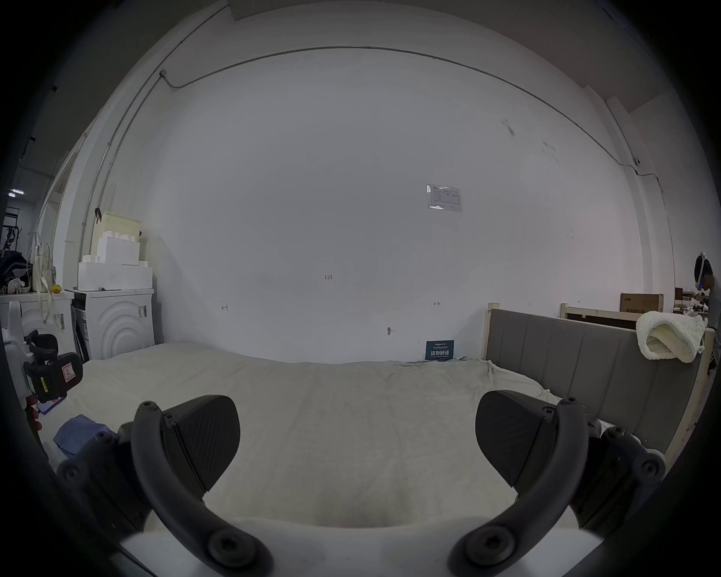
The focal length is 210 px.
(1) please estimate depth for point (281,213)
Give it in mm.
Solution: 1141
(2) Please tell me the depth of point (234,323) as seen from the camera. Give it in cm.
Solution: 113.3
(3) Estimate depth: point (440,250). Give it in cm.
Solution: 117.1
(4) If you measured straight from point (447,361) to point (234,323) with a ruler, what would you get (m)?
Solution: 1.261
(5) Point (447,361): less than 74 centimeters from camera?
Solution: No
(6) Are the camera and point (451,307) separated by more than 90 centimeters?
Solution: Yes
